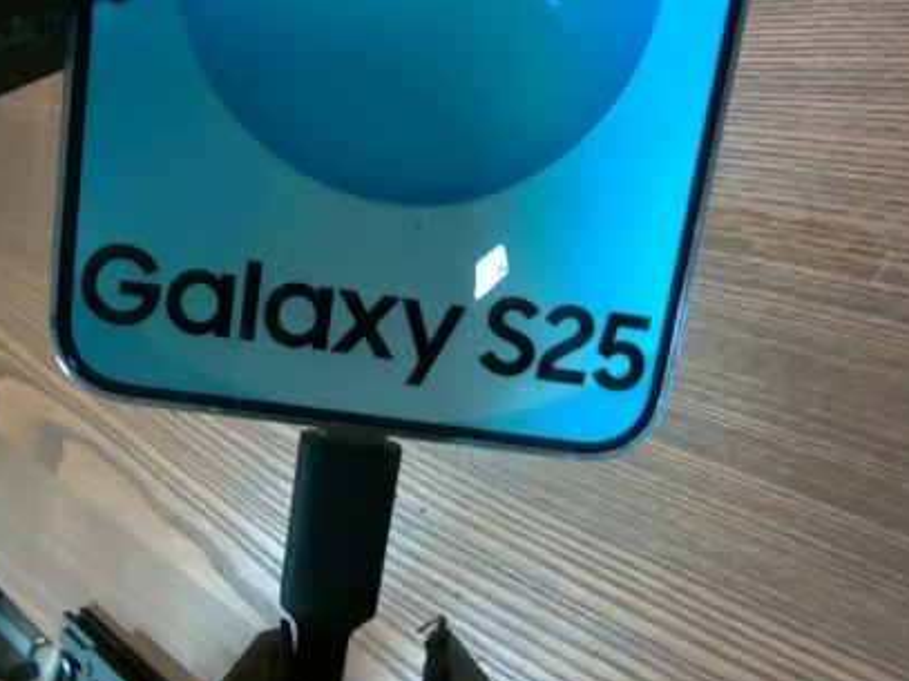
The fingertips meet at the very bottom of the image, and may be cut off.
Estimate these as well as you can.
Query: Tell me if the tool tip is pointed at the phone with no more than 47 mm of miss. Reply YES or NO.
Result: NO
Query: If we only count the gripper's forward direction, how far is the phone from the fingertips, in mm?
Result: 9 mm
